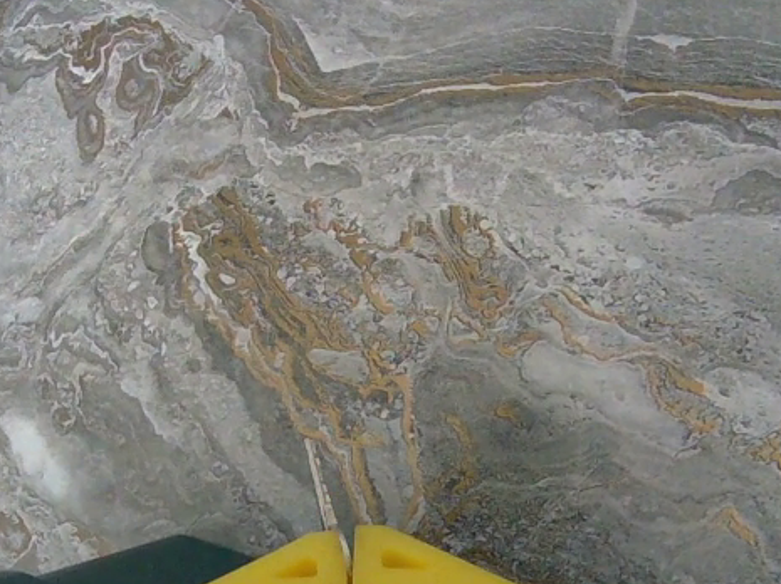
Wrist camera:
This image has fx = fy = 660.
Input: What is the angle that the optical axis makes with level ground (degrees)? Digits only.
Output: 73
